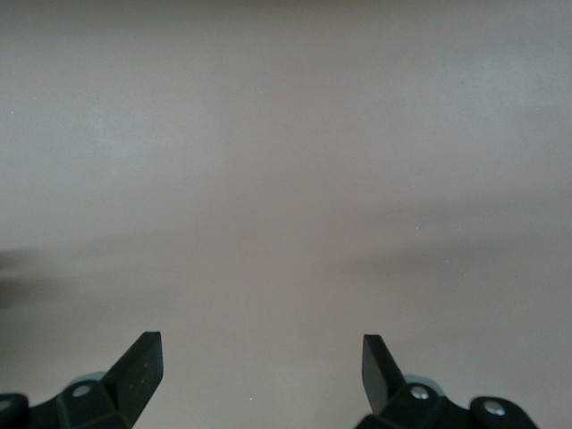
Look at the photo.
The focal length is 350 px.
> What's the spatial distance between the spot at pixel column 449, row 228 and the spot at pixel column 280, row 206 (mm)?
283 mm.
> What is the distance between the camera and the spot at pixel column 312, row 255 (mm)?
579 mm.
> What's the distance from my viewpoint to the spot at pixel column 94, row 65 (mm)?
528 mm.
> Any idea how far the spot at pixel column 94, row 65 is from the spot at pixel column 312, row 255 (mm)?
454 mm.
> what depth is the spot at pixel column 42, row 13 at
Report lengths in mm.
516 mm.
